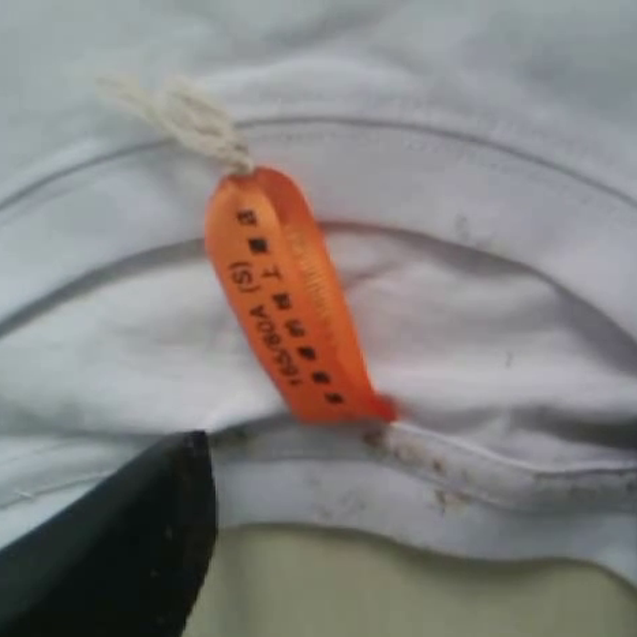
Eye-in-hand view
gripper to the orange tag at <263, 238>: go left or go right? From the hand's current position, the orange tag at <263, 238> is to the left.
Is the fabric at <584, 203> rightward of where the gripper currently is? Yes
